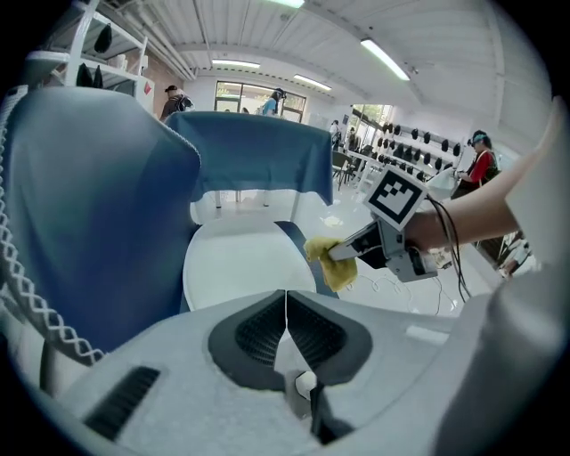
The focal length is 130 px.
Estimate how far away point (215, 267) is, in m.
0.294
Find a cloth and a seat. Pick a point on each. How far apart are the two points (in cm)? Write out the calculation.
Cloth: pixel (331, 263), depth: about 25.4 cm
Seat: pixel (241, 268), depth: about 30.9 cm
Gap in the image plane: about 20.0 cm
Depth gap = 30.9 - 25.4 = 5.5 cm
Distance = sqrt(gap in the image plane^2 + depth gap^2) = sqrt(20.0^2 + 5.5^2) = 20.7 cm
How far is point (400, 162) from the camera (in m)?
2.507
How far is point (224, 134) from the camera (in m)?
0.379
